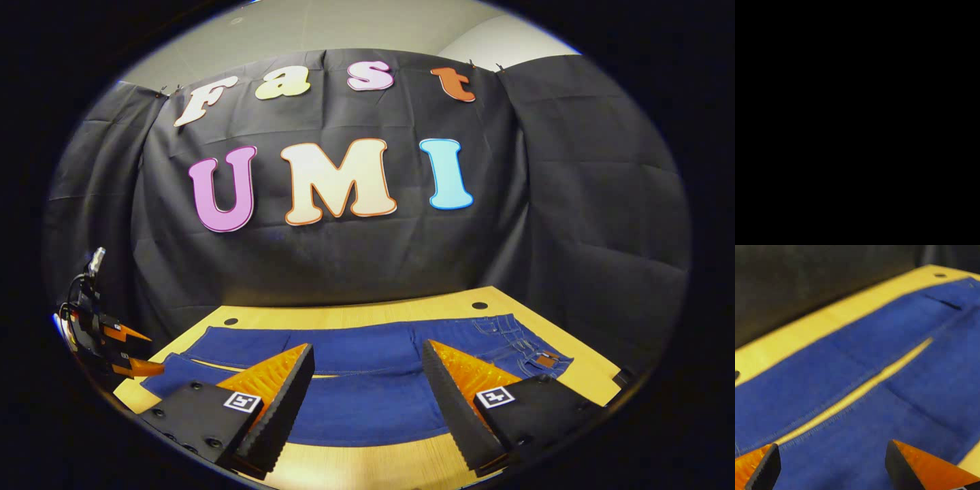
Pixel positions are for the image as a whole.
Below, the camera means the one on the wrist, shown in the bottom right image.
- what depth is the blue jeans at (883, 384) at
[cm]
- Depth: 33.4 cm.
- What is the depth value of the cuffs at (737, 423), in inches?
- 12.0 in, roughly.
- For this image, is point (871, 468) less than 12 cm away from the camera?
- No
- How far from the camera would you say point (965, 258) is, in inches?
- I'd estimate 29.3 in.
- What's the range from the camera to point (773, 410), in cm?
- Depth: 32.2 cm.
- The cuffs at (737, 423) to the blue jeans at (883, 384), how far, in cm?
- Somewhere around 25.7 cm.
